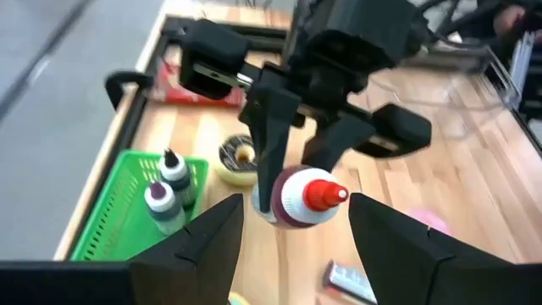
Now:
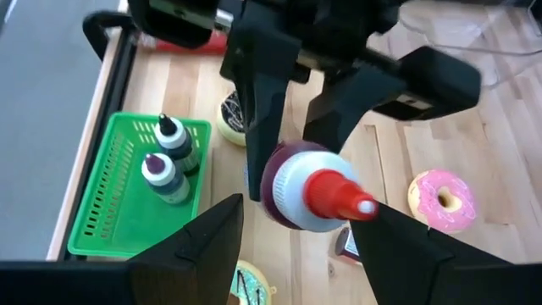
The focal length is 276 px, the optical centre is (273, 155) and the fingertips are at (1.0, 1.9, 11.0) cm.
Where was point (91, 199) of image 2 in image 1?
[95, 226]
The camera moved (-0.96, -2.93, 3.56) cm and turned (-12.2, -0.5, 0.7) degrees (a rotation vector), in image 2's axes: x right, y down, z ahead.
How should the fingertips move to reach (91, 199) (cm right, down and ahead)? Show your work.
In image 1: (95, 226)
Lens distortion: small
Corrected for the turn = (95, 226) rotated by (12.2, 0.5, -0.7) degrees = (104, 168)
Disparity in y = 168 - 199 = -31 px
Pixels from centre = 168 - 155 = 13 px
Depth = (focal length * move down - pixels from centre * move ahead) / disparity = (276 * (-2.93) - 13 * 3.56) / (-31) = (-808.68 - 46.28) / (-31) = -854.96 / (-31) = 27.6 cm
Right of the camera ~ -18.4 cm
Down from the camera ~ 4.5 cm
Offset = (right, down, depth) - fingertips = (-18.4, 4.5, 27.6) - (1.0, 1.9, 11.0) = (-19.4, 2.6, 16.6) cm
Would the fingertips close on that exact spot? no
